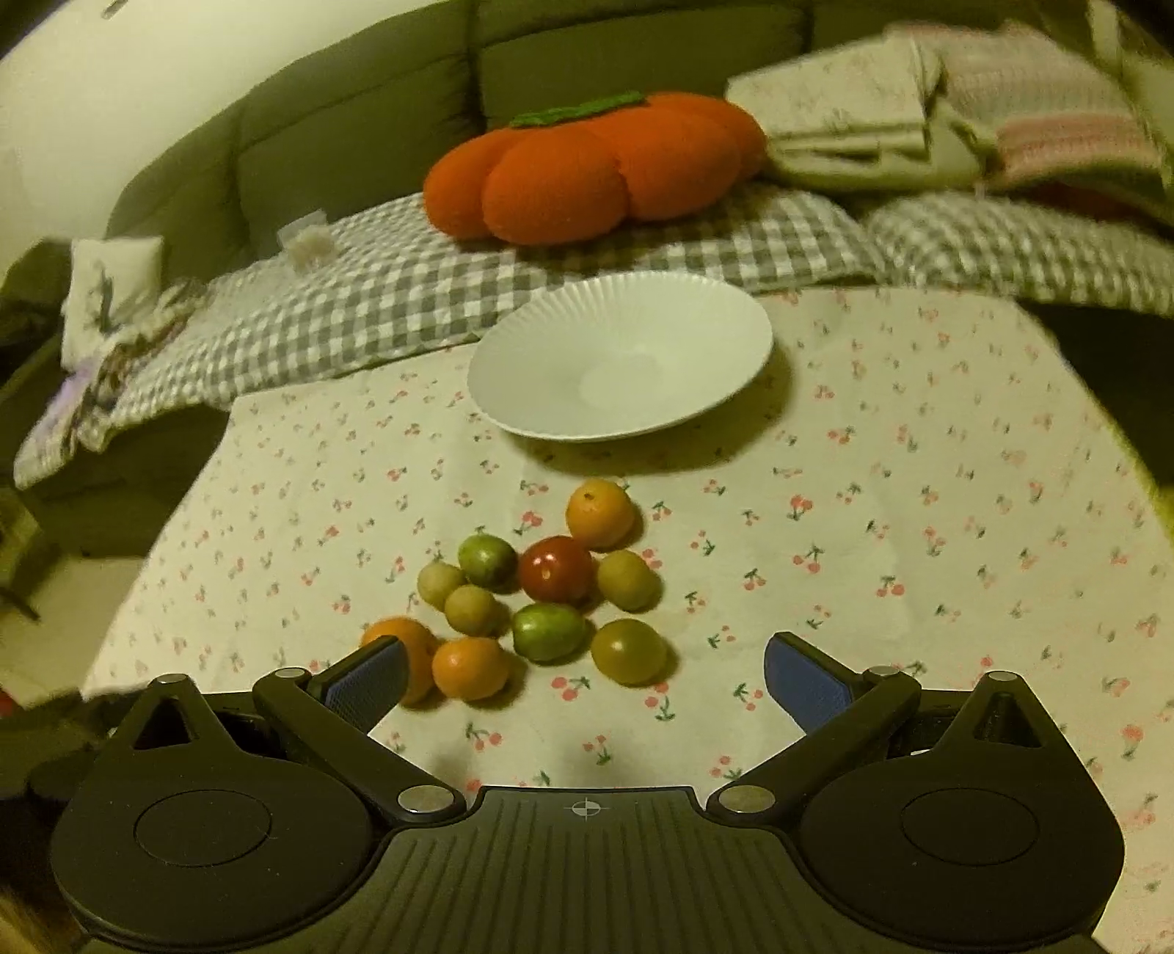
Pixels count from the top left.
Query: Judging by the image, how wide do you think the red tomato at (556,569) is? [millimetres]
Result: ~38mm
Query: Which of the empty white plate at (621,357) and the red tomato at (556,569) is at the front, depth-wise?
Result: the red tomato
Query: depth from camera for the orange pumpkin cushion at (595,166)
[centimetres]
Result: ~39.4cm
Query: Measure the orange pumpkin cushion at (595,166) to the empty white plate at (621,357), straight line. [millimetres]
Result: ~171mm
